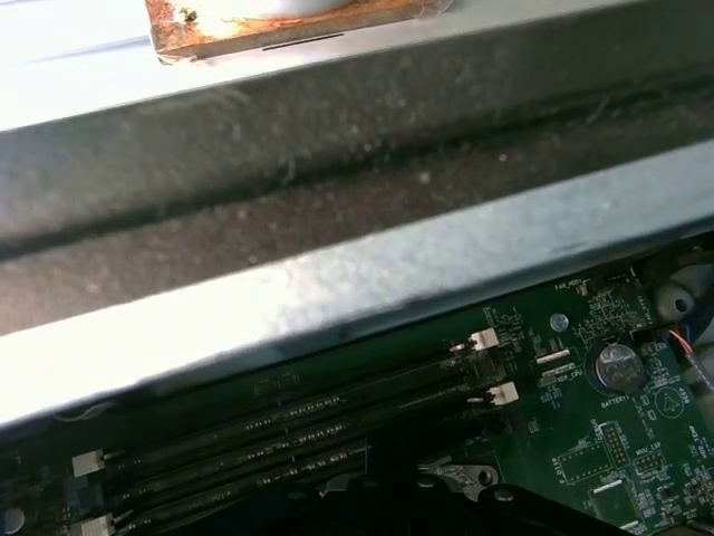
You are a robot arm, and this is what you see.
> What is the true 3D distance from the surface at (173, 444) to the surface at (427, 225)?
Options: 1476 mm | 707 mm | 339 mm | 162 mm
162 mm
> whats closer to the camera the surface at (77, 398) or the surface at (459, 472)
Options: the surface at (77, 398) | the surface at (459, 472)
the surface at (77, 398)
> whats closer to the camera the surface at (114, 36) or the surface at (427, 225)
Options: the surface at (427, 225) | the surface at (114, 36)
the surface at (427, 225)
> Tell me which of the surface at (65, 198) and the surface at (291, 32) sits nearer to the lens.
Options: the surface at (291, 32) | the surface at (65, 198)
the surface at (65, 198)
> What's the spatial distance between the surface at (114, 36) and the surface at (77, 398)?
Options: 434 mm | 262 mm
262 mm
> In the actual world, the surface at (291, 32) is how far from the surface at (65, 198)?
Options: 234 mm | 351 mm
234 mm
